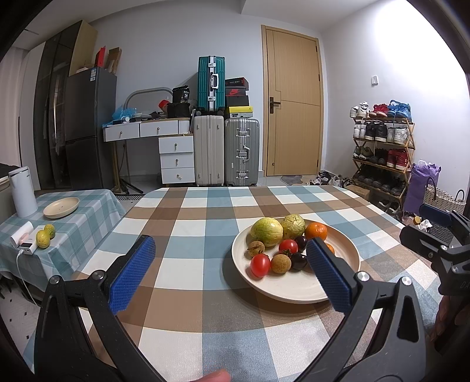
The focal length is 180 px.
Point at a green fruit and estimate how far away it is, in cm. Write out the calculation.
Location: (266, 230)
Edges: (254, 223), (281, 239)
Apparent size = sqrt((281 - 254)^2 + (239 - 223)^2) = 31 px
Physical size ≈ 5.9 cm
Distance = focal length * physical size / apparent size = 180 * 5.9 / 31 = 34.3 cm
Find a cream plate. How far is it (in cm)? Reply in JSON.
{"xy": [301, 287], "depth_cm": 22.2}
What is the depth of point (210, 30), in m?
1.93
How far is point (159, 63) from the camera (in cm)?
201.9
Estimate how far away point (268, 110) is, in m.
2.47
